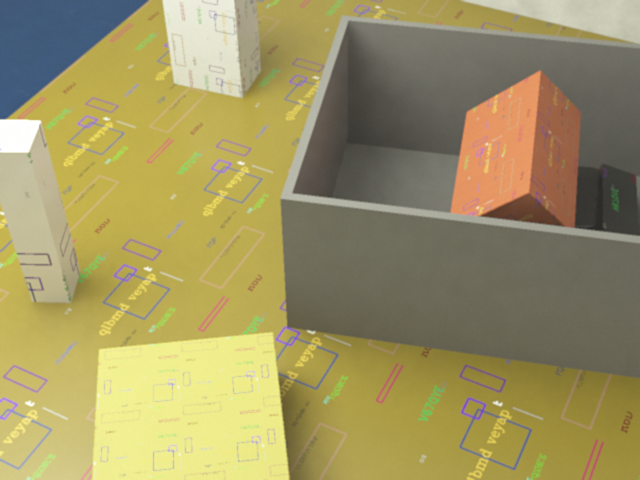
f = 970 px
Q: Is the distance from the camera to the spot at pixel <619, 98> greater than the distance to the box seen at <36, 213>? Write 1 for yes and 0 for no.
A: 1
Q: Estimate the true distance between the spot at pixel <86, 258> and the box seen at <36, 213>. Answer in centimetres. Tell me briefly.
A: That's roughly 13.9 centimetres.
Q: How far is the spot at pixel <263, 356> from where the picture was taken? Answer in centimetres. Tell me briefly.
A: Approximately 85.7 centimetres.
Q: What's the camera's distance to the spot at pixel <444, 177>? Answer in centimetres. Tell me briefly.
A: 111.2 centimetres, roughly.
